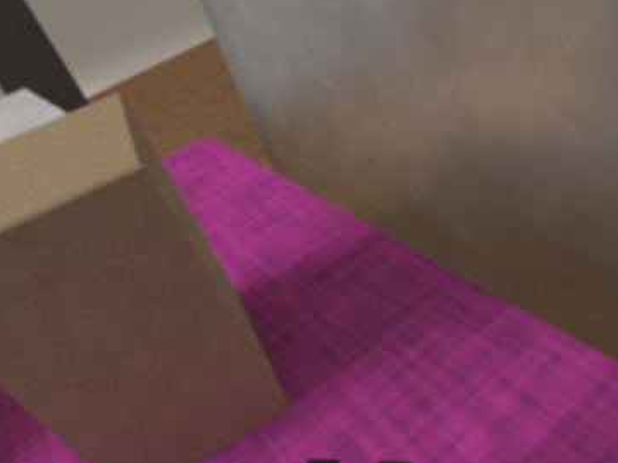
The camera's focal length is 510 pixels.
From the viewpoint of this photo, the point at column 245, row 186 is 0.283 m away.
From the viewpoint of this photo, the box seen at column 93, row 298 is 0.116 m away.
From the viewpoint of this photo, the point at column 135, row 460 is 0.141 m away.
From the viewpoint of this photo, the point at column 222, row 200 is 0.279 m away.
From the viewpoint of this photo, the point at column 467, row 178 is 0.563 m away.
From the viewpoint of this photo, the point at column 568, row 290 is 0.532 m away.
